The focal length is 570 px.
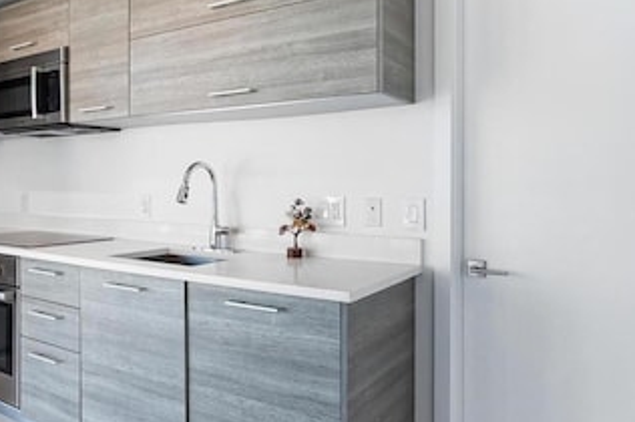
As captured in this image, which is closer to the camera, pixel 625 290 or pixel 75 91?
pixel 625 290

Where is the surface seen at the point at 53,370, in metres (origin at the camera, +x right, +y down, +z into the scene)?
(-1.14, 0.68, 2.33)

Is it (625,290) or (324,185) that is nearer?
(625,290)

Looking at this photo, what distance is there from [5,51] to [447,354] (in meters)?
2.67

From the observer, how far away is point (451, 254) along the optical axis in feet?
7.08

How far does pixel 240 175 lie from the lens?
2566 millimetres

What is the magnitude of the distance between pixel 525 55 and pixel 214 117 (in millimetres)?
1254

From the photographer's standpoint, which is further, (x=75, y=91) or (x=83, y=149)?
(x=83, y=149)

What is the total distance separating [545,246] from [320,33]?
3.48ft

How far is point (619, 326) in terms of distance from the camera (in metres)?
2.01

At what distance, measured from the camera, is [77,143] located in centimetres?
315

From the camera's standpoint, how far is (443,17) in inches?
84.6

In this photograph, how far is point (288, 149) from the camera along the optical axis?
245cm

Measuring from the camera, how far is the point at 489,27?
2.14m

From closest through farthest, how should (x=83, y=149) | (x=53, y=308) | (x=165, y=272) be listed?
1. (x=165, y=272)
2. (x=53, y=308)
3. (x=83, y=149)

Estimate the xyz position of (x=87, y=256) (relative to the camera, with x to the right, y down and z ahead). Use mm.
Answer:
(-951, 186, 2240)

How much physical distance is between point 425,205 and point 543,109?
510 millimetres

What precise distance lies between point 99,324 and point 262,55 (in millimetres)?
1218

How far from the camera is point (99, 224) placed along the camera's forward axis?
306 cm

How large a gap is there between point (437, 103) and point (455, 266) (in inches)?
23.4

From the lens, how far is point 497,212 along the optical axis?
2176mm

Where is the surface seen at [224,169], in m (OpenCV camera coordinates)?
(-0.44, -0.19, 2.61)

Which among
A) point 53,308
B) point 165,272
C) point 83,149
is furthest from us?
point 83,149
